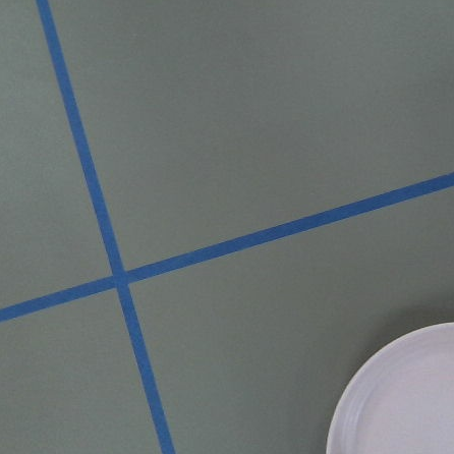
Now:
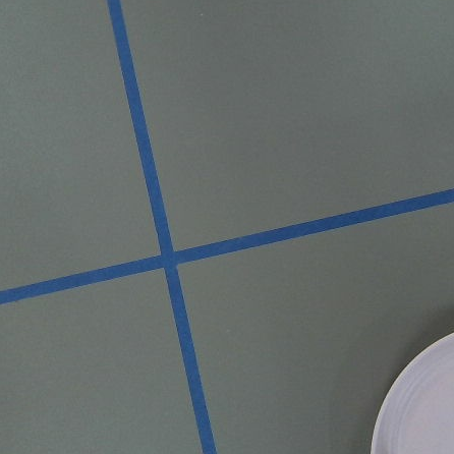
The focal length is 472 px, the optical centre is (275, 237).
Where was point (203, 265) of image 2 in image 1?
[153, 282]
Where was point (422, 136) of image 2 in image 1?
[364, 137]
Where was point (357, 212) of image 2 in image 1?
[303, 219]
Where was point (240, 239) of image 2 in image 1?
[188, 254]
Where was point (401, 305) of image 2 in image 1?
[353, 310]
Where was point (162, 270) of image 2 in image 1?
[114, 290]
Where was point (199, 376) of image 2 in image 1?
[157, 392]
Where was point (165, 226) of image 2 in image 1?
[114, 246]
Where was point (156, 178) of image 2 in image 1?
[102, 200]
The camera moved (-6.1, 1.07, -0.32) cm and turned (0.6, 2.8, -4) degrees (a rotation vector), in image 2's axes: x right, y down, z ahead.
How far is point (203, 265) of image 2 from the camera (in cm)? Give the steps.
Same point in image 1: (153, 282)
Lens distortion: small
With the camera's turn undone = (153, 282) rotated by (-0.6, -2.8, 4) degrees = (125, 278)
Parallax in x = 125 - 203 = -78 px
Pixels from centre = 125 - 275 = -150 px
Depth = (focal length × move right - pixels from centre × move ahead) / parallax = (472 × (-6.1) - (-150) × (-0.32)) / (-78) = (-2879.2 - 48) / (-78) = -2927.2 / (-78) = 37.5 cm
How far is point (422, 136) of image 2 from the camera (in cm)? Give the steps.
Same point in image 1: (364, 137)
Lens distortion: small
With the camera's turn undone = (364, 137) rotated by (-0.6, -2.8, 4) degrees = (347, 149)
Parallax in x = 347 - 422 = -75 px
Pixels from centre = 347 - 275 = 72 px
Depth = (focal length × move right - pixels from centre × move ahead) / parallax = (472 × (-6.1) - 72 × (-0.32)) / (-75) = (-2879.2 - (-23.04)) / (-75) = -2856.16 / (-75) = 38.1 cm
